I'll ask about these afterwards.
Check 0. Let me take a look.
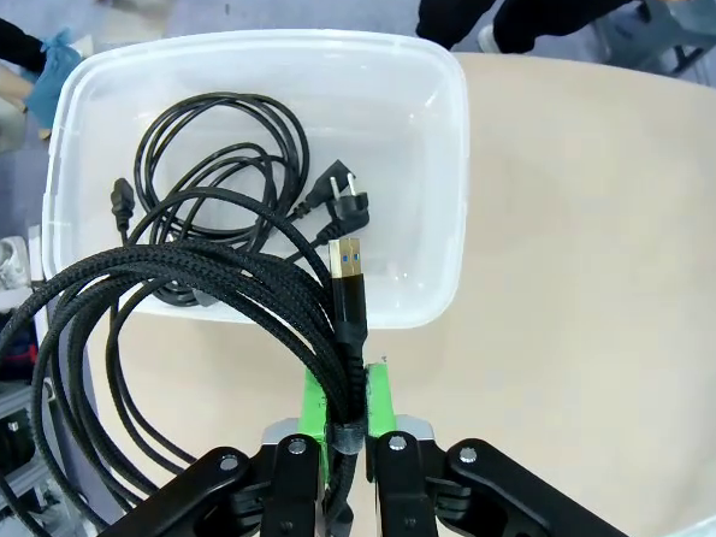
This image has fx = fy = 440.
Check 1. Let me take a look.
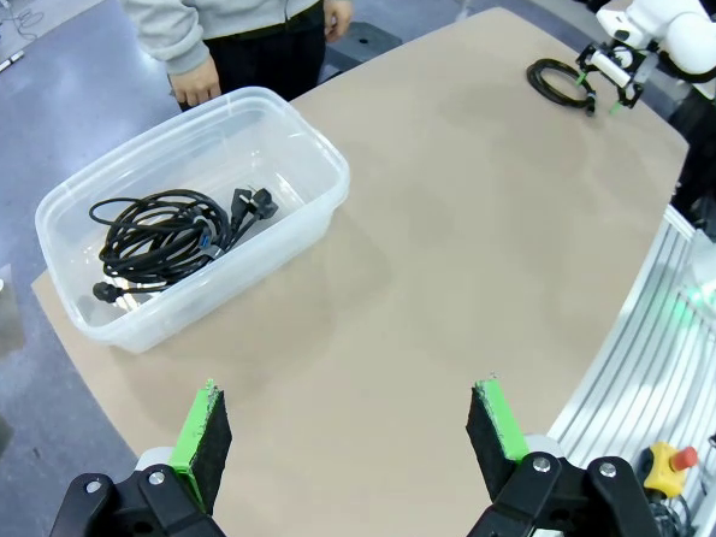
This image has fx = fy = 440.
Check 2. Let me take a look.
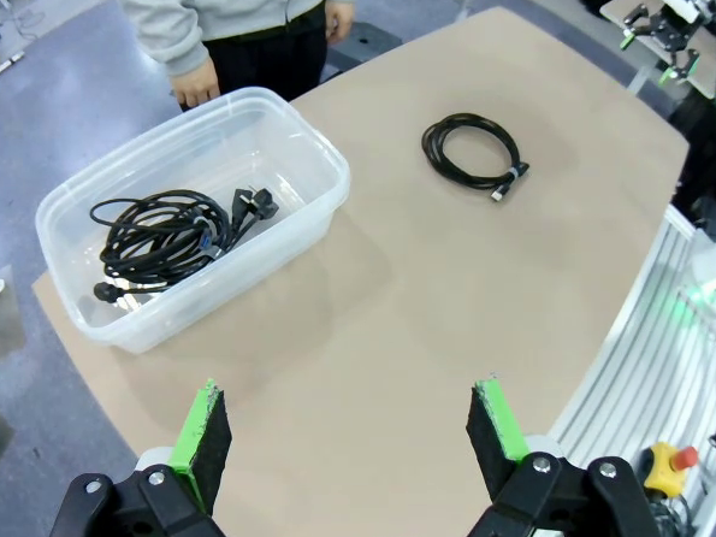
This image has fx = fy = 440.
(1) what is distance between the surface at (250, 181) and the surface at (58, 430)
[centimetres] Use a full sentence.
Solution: As the crow flies, the surface at (250, 181) to the surface at (58, 430) is 121.9 centimetres.
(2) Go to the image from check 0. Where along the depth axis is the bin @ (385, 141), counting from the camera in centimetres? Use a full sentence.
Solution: Along the camera's viewing axis, the bin @ (385, 141) is 39.4 centimetres out.
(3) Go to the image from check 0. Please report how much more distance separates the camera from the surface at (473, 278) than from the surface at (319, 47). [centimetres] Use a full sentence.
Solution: Along the optical axis, the surface at (473, 278) is offset behind the surface at (319, 47) by 11.2 centimetres.
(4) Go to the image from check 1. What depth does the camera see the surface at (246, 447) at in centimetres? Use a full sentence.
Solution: The surface at (246, 447) sits 42.1 centimetres from the camera.
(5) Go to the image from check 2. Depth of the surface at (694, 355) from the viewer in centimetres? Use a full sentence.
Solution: In camera coordinates, the surface at (694, 355) has a depth of 71.1 centimetres.
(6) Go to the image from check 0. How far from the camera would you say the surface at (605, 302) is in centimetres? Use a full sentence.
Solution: Seen from the camera, the surface at (605, 302) lies at a depth of 40.4 centimetres.
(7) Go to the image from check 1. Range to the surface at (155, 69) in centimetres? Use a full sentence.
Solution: The camera sees the surface at (155, 69) at a depth of 199.6 centimetres.
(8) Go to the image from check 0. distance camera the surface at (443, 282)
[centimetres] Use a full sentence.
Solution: The surface at (443, 282) lies at roughly 29.2 centimetres from the camera.
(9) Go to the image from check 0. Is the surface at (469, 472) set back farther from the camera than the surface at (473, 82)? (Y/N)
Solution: N
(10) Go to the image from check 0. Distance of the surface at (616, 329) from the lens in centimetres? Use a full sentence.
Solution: The surface at (616, 329) has a depth from the camera of 40.5 centimetres.
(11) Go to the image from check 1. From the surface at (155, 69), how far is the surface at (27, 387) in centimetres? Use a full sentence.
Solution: The vector from the surface at (155, 69) to the surface at (27, 387) has a length of 169.5 centimetres.
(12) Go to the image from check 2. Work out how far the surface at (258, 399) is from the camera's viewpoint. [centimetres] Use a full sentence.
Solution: The surface at (258, 399) lies at roughly 44.8 centimetres from the camera.
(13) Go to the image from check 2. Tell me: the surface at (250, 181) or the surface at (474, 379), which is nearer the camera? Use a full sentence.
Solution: Out of the surface at (250, 181) and the surface at (474, 379), closest to the camera is the surface at (474, 379).
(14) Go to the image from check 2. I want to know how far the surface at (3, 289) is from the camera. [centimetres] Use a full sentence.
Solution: The distance from the camera to the surface at (3, 289) is 133.9 centimetres.
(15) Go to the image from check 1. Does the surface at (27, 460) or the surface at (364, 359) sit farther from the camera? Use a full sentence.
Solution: As for the surface at (27, 460) and the surface at (364, 359), the farther away is the surface at (27, 460).
